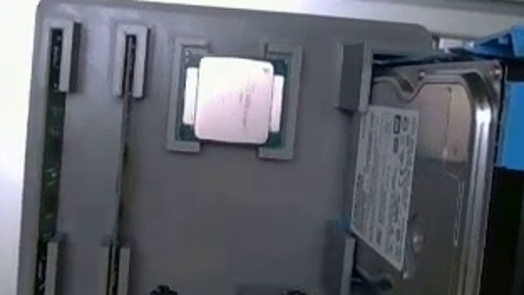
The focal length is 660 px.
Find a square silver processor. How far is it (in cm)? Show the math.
Pixel: (233, 96)
Edge pixels: (185, 96), (280, 104)
Apparent span = sqrt((280 - 185)^2 + (104 - 96)^2) = 95 px
True span ≈ 4.8 cm
Distance = focal length * true span / apparent span = 660 * 4.8 / 95 = 33.3 cm
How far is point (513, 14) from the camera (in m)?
0.349
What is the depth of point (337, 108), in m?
0.341
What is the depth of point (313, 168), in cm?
34.2
